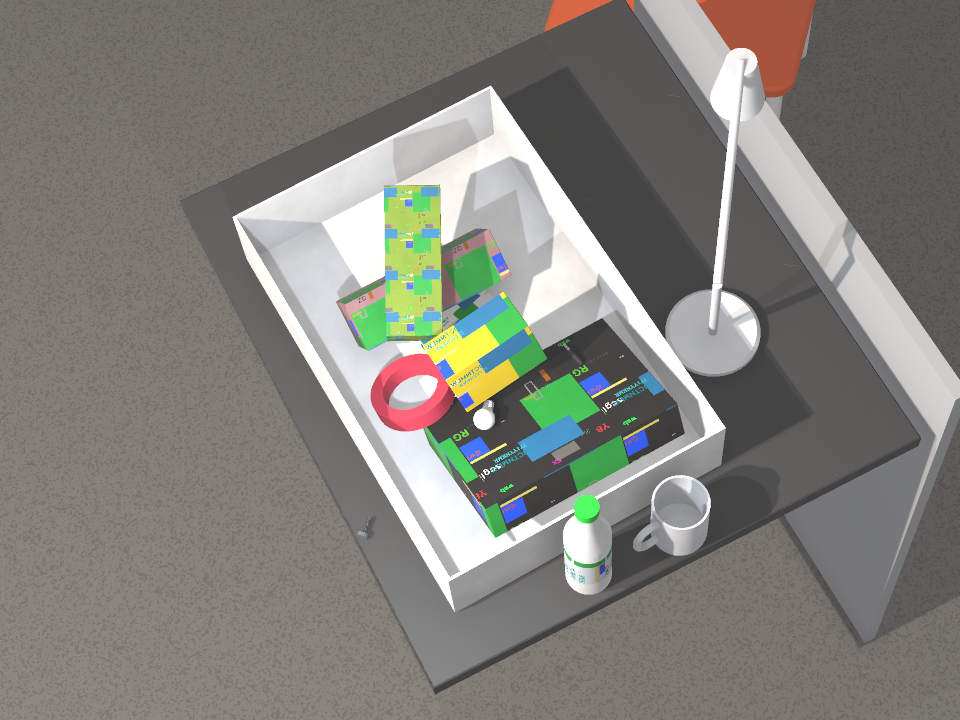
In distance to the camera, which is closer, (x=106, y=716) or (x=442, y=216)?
(x=442, y=216)

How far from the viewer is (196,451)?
12.051 ft

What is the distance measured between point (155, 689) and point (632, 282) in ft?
4.11

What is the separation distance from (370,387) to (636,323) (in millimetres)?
368

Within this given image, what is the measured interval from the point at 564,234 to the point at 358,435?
16.95 inches

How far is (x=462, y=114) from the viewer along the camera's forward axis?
2789 millimetres

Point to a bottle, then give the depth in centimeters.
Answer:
(587, 548), 243.7 centimeters

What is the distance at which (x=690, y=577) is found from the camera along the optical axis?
351.4 centimetres

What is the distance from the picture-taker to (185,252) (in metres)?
3.85

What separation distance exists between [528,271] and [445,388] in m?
0.25

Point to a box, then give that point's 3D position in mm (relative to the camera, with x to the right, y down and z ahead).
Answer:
(485, 351), at (7, -11, 2525)

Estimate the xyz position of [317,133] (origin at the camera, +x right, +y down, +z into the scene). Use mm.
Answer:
(-319, -445, 3954)

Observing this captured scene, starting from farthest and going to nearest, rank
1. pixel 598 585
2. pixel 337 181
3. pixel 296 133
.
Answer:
pixel 296 133
pixel 337 181
pixel 598 585

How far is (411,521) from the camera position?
2.52m

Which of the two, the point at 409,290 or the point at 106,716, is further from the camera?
the point at 106,716

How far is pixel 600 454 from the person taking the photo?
2530mm

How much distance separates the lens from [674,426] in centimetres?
256.2

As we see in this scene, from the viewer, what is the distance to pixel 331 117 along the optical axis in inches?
156.22

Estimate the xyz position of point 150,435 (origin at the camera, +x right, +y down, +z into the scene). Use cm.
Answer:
(-60.4, 13.8, 369.2)
